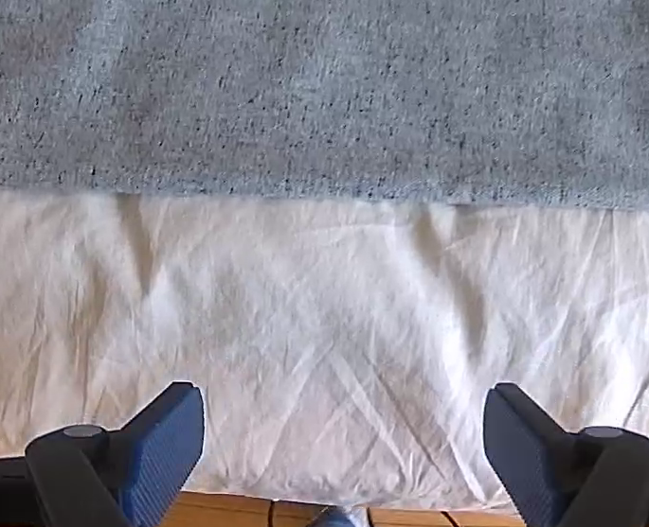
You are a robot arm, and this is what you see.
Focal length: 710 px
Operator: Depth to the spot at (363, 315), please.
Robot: 32.5 cm or so.
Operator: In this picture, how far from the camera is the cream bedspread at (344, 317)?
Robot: It's roughly 32.5 cm from the lens.
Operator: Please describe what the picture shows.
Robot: The picture shows a downward view of a wrinkled cream cloth beside a speckled blue-grey textile, with two dark gripper fingers in the lower corners and a strip of wooden floor at the bottom edge.
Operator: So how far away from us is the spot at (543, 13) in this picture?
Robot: Roughly 35.0 cm from the viewpoint.
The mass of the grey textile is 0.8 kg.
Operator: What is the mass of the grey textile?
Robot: The mass of the grey textile is 0.8 kg.
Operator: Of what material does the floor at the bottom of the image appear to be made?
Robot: Wood, by appearance
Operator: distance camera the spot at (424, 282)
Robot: 32.8 cm from the camera.
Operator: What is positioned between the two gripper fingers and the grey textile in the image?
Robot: A wrinkled, cream-coloured cloth lies between the gripper fingers and the grey textile.
